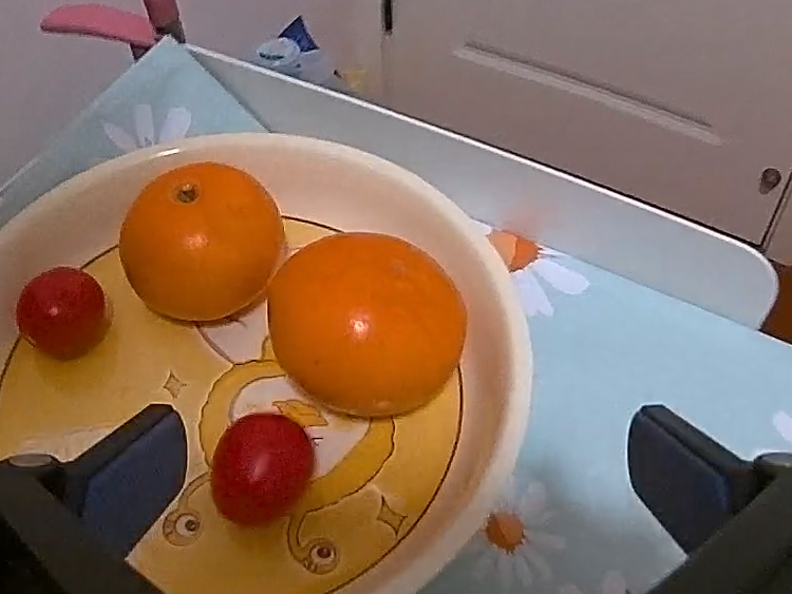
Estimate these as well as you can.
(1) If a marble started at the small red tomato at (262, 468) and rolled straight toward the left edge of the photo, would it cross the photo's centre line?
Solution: no
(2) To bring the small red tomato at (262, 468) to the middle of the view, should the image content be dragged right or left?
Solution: right
